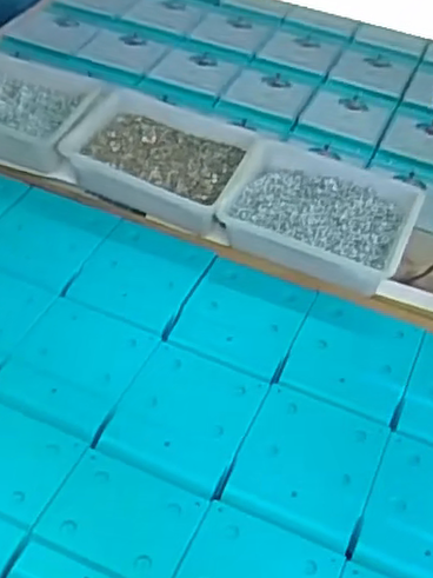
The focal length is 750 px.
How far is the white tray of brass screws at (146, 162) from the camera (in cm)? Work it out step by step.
Endpoints: (66, 134), (224, 197)
True size ≈ 17.4 cm
Apparent size = √((224 − 66)² + (197 − 134)²) = 170 px
Distance from the camera = focal length × true size ÷ apparent size = 750 × 17.4 ÷ 170 = 76.8 cm
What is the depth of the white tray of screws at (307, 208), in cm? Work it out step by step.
Endpoints: (230, 186), (405, 247)
True size ≈ 17.9 cm
Apparent size = √((405 − 230)² + (247 − 186)²) = 185 px
Distance from the camera = focal length × true size ÷ apparent size = 750 × 17.9 ÷ 185 = 72.6 cm
